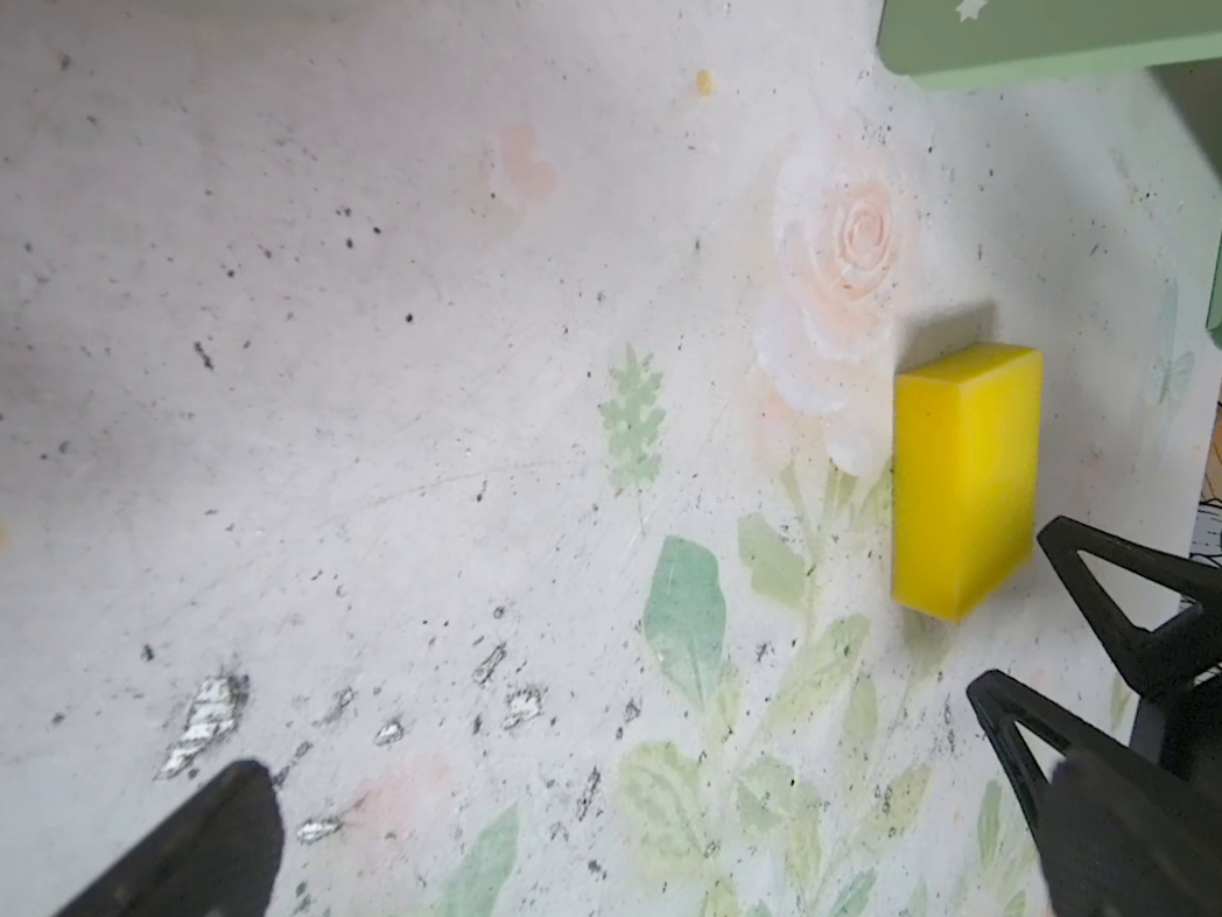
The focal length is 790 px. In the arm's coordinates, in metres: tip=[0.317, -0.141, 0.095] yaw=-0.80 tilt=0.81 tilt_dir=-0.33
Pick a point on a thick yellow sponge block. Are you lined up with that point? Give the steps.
Thick yellow sponge block: at (969, 403)
Going straight down, the gripper lands at: (363, 592)
Error right in the image ~ 0.203 m
Error up in the image ~ 0.014 m
Image right, in the arm's axes = (cos(yaw), sin(yaw)) = (cos(-0.80), sin(-0.80)) = (0.697, -0.717)
Image up, in the arm's axes = (-sin(yaw), cos(yaw)) = (0.717, 0.697)
Move = error right * image right + error up * image up = 0.203 * (0.697, -0.717) + 0.014 * (0.717, 0.697) = (0.152, -0.136) m
New position = tip + move = (0.317, -0.141) + (0.152, -0.136) = (0.469, -0.277) m
Distance to move = sqrt(0.152**2 + (-0.136)**2) = 0.204 m
Lined up (within 0.02 m)? 0.204 >= 0.02, so no
